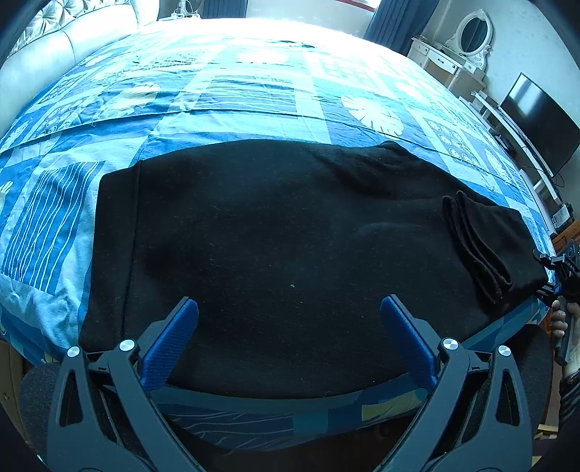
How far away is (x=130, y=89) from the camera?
270 mm

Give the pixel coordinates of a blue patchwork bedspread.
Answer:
(57,204)

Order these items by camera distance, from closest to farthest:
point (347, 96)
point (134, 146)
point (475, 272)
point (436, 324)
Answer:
point (436, 324), point (475, 272), point (134, 146), point (347, 96)

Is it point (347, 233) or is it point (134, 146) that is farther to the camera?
point (134, 146)

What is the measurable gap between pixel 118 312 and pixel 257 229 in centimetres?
10.8

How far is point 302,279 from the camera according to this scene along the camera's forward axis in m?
0.132

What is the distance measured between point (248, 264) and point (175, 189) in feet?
0.260

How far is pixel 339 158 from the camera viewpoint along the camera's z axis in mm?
191

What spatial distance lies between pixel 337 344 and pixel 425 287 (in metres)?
0.091

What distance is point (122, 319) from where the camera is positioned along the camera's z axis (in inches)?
4.00

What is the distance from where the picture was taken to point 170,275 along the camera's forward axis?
0.122 m

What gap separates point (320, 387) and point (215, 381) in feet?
0.186

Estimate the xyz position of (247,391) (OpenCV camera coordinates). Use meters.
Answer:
(-0.022, 0.081, 0.093)

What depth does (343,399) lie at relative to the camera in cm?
11.4

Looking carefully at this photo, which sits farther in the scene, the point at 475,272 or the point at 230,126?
the point at 230,126

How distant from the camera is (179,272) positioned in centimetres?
12.3

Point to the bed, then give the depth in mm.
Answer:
[254, 94], 285 mm

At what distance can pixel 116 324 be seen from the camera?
0.098 metres

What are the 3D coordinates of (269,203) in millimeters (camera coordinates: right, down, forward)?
(-13, -21, 152)
